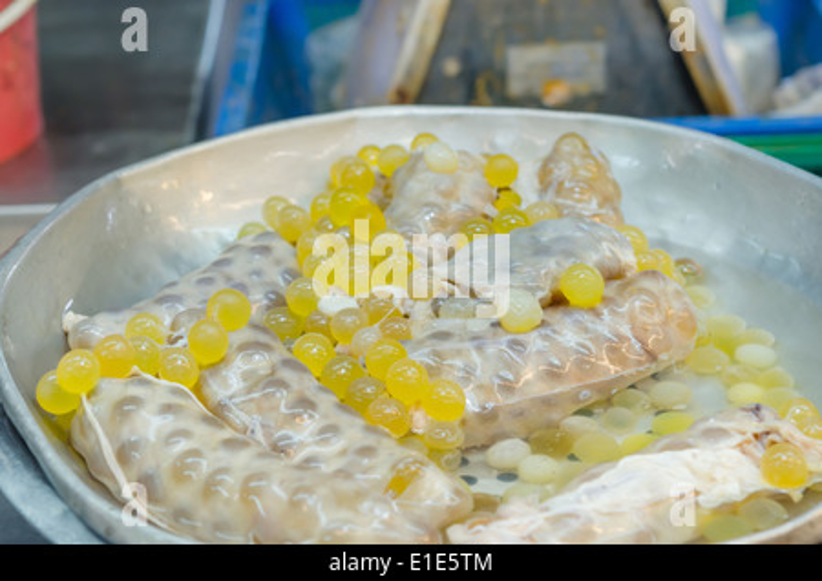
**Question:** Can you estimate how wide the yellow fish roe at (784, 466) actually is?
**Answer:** About 1.3 cm

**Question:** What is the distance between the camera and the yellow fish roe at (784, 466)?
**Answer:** About 44.9 cm

